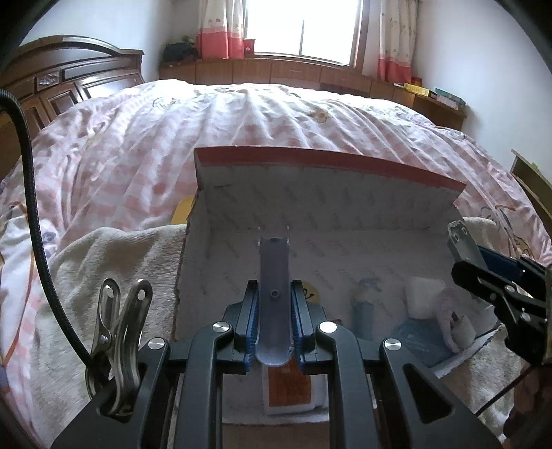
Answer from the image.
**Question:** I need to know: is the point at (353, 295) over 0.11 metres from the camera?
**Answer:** Yes.

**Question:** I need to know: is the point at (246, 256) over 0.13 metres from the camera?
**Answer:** Yes.

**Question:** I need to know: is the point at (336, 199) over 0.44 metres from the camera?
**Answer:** No.

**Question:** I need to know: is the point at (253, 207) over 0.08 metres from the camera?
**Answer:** Yes.

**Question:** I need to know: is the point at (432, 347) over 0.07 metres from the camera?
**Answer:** Yes.

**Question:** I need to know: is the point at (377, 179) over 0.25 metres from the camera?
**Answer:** No.

